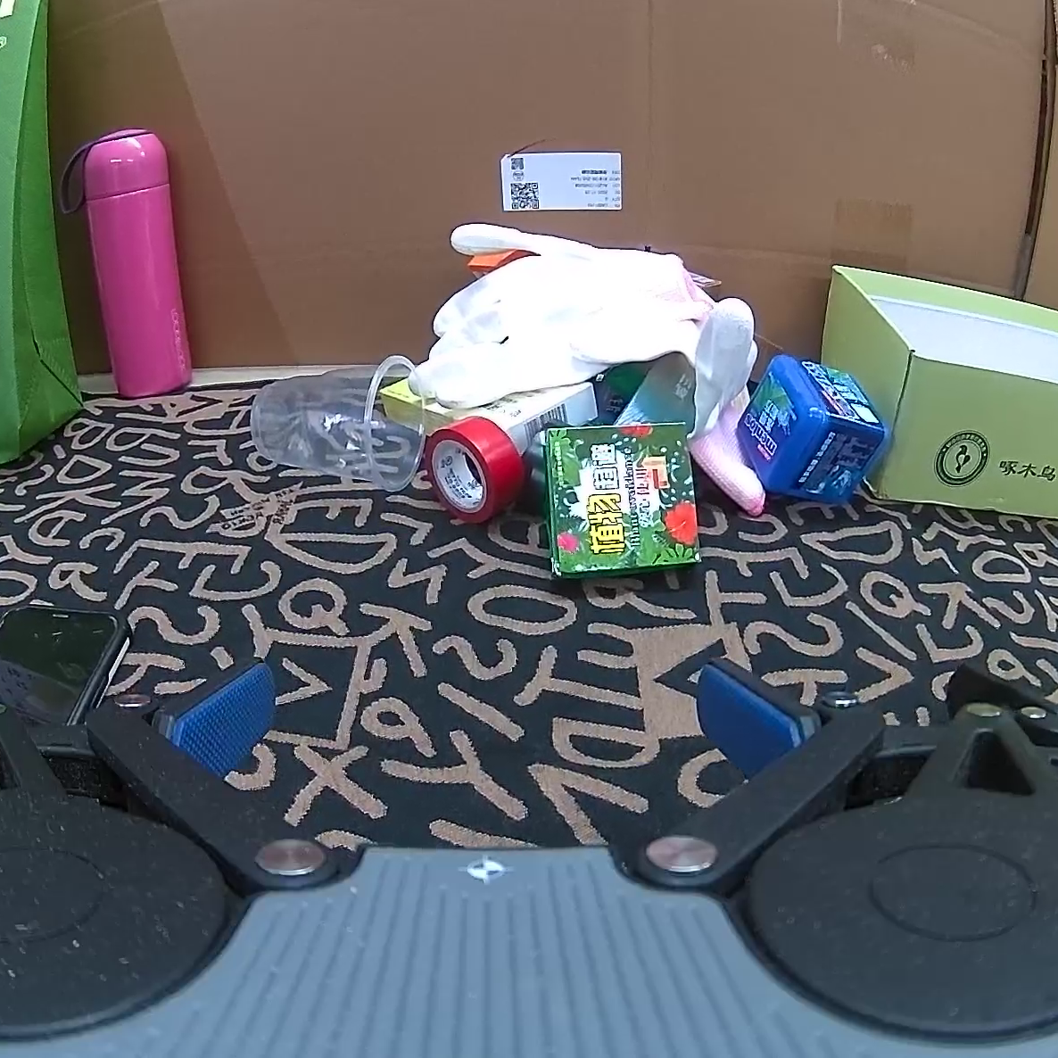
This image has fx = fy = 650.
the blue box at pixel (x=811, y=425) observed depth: 10.5 inches
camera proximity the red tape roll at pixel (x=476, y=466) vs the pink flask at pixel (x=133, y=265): the red tape roll
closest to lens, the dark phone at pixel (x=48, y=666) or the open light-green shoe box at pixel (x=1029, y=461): the dark phone
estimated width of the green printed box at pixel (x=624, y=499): 2.3 inches
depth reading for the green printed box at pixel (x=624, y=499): 9.8 inches
